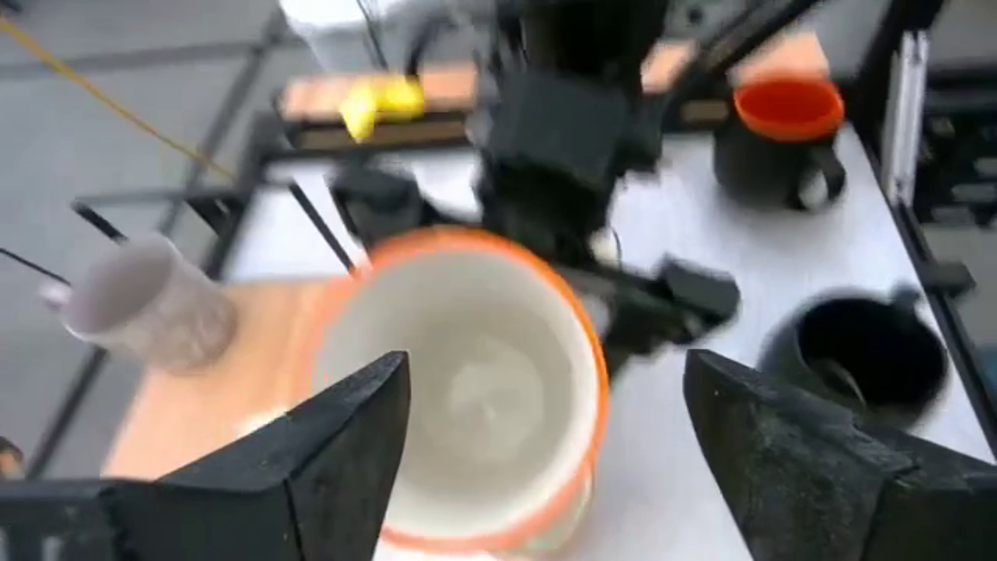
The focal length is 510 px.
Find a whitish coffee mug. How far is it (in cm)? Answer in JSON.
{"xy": [126, 298], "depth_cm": 45.8}
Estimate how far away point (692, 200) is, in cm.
52.9
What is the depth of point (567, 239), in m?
0.216
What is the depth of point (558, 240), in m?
0.217
